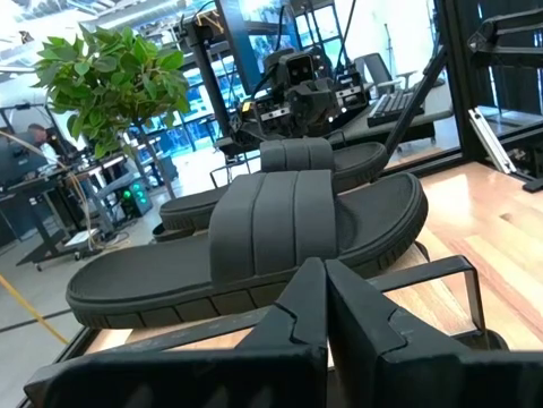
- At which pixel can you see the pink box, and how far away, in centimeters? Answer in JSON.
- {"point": null, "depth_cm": null}
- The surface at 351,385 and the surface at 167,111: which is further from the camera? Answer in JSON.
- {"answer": "surface at 167,111"}
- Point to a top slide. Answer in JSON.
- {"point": [266, 231]}
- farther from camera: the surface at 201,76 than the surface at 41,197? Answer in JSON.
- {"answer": false}
